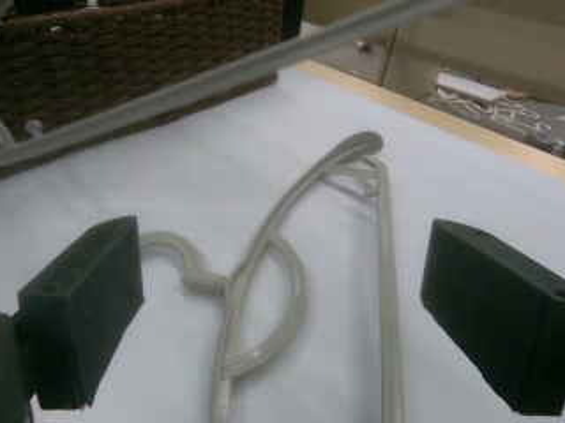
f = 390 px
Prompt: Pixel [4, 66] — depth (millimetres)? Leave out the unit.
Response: 274

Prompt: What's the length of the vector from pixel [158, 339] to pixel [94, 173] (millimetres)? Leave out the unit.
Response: 184

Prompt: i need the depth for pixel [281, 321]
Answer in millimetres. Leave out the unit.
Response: 234

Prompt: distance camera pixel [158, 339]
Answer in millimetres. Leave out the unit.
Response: 222

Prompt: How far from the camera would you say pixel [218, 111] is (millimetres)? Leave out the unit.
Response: 445

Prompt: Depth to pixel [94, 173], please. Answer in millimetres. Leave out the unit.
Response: 334

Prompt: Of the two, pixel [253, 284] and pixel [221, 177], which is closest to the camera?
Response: pixel [253, 284]

